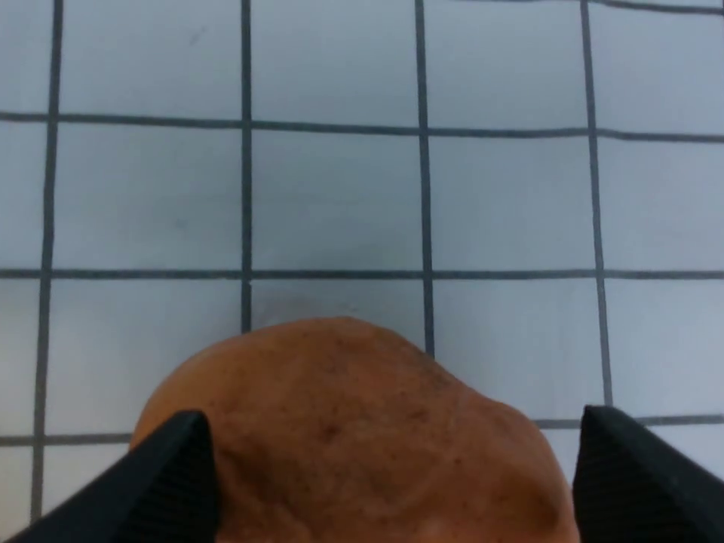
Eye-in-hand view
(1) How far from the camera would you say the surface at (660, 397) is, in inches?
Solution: Approximately 7 inches.
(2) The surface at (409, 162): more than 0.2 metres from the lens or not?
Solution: no
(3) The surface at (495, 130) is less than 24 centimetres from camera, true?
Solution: yes
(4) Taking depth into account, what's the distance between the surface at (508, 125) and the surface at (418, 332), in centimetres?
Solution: Best guess: 6 centimetres.
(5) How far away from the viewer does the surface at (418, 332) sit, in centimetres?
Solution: It's 17 centimetres away.
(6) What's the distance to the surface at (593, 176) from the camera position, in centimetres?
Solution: Its depth is about 18 centimetres.
